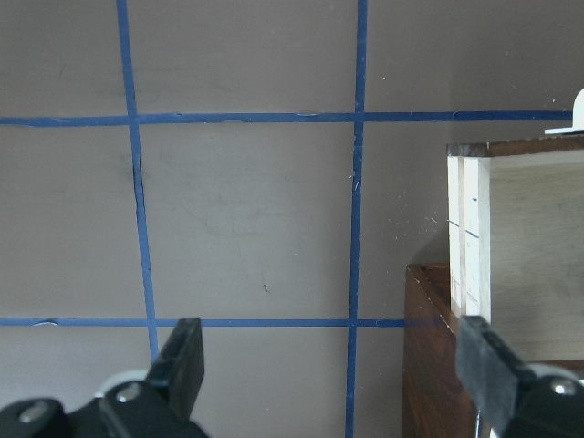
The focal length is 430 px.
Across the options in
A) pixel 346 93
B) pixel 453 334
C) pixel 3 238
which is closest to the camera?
pixel 453 334

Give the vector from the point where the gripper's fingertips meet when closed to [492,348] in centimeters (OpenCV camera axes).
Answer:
(4.2, -0.3, -4.2)

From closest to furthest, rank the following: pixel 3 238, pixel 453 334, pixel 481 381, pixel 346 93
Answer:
pixel 481 381 → pixel 453 334 → pixel 346 93 → pixel 3 238

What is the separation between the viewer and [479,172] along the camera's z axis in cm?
28.7

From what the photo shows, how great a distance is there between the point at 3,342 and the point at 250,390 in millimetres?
304

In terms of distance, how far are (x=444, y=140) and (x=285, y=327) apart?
0.28m

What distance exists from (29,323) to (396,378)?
0.44 meters

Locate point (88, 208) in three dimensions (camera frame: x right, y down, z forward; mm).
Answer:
(-234, -10, 471)

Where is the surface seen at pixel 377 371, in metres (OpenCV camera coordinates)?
(0.094, 0.186, 0.514)

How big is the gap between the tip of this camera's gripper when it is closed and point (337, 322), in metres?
0.35

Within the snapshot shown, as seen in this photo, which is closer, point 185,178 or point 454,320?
point 454,320

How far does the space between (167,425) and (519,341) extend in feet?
1.17

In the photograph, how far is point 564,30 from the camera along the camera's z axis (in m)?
0.42

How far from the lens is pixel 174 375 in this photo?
0.370 ft

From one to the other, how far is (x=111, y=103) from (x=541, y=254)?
431 millimetres

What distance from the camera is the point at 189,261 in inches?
19.07

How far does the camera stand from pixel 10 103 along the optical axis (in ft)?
1.46

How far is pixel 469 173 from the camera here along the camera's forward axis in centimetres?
30.3

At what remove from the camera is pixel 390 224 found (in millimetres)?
472

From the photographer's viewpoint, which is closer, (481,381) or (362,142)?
(481,381)

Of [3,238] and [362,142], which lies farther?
[3,238]

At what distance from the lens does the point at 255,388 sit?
522mm

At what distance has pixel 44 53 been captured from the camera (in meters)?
0.43

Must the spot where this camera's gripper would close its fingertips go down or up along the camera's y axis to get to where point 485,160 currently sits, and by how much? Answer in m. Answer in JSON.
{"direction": "up", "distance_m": 0.077}

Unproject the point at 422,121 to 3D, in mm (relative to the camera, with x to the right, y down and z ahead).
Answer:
(128, -100, 445)

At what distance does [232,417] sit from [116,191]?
12.16 inches

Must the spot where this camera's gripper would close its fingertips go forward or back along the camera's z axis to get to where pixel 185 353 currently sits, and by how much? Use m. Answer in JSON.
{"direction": "back", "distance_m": 0.036}
